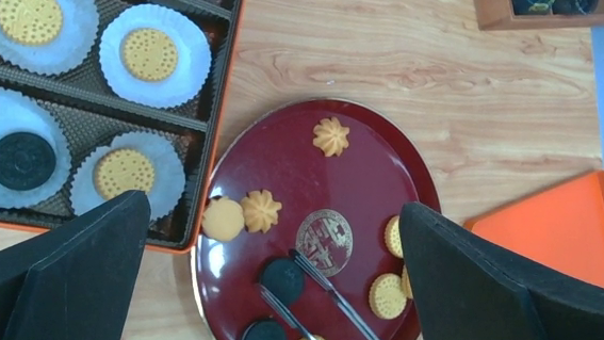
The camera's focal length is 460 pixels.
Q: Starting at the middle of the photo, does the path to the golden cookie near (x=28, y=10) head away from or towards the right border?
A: Away from.
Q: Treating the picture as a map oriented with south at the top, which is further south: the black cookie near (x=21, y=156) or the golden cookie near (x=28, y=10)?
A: The golden cookie.
